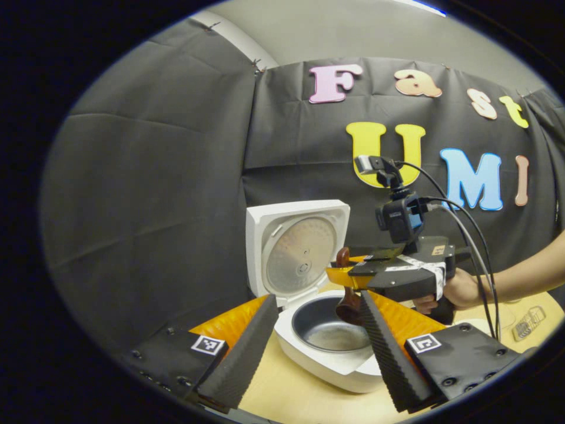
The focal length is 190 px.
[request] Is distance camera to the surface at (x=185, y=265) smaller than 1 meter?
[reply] yes
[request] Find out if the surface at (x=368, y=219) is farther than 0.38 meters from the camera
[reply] yes
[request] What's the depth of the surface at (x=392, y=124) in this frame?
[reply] That's 63.5 centimeters.
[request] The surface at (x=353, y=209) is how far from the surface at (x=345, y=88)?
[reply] The distance is about 68.8 centimeters.
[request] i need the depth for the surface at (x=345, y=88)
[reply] 69.6 centimeters or so.
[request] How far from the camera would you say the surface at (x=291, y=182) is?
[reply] Maybe 81.9 centimeters.
